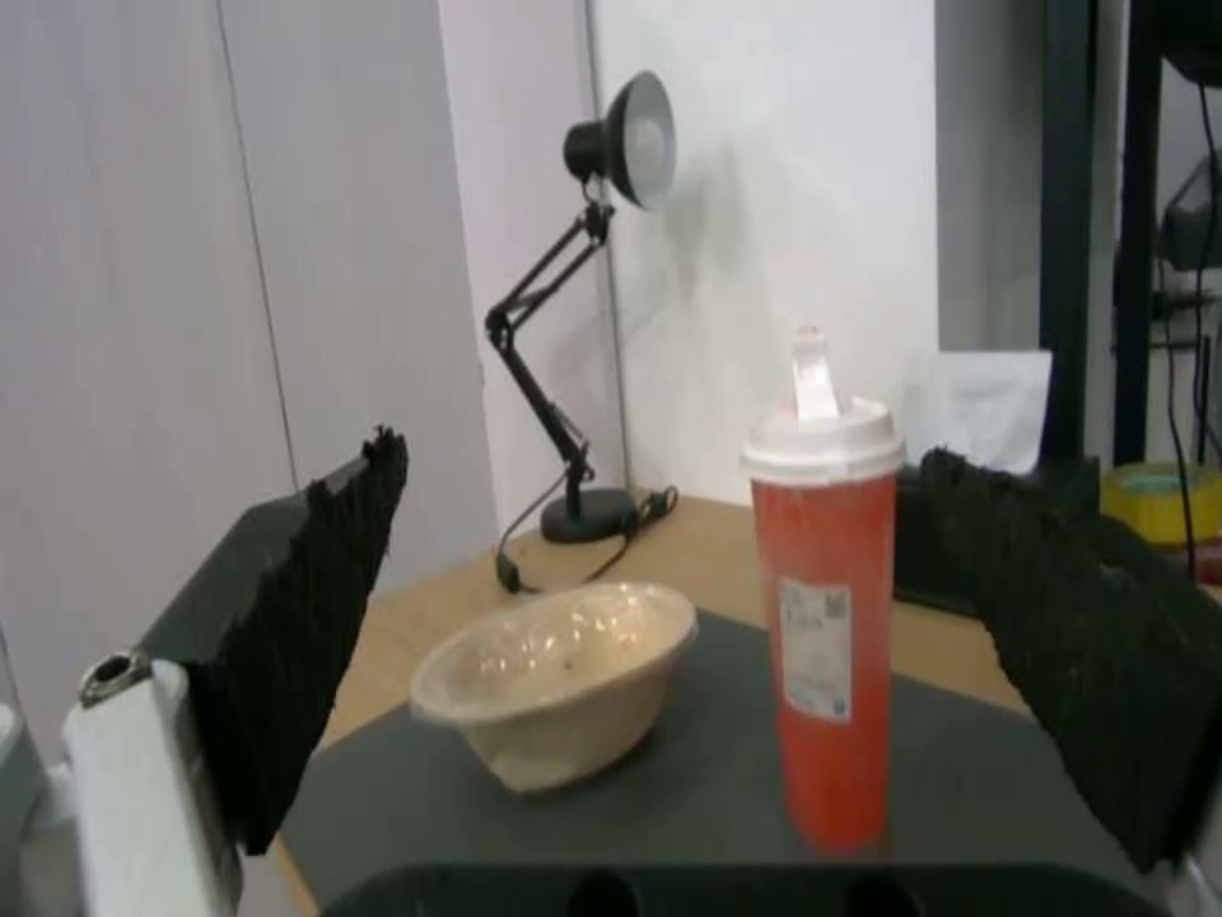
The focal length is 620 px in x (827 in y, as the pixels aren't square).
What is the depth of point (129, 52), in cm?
91.6
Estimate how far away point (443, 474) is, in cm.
129.4
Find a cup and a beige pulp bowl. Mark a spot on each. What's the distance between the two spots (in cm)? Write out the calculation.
Cup: at (825, 456), depth ~ 30.7 cm
Beige pulp bowl: at (545, 651), depth ~ 50.8 cm
Offset across the image ~ 20.1 cm
Depth offset = 50.8 - 30.7 = 20.1 cm
Total distance = sqrt(offset across the image**2 + depth offset**2) = sqrt(20.1**2 + 20.1**2) = 28.4 cm
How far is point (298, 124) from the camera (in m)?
1.072
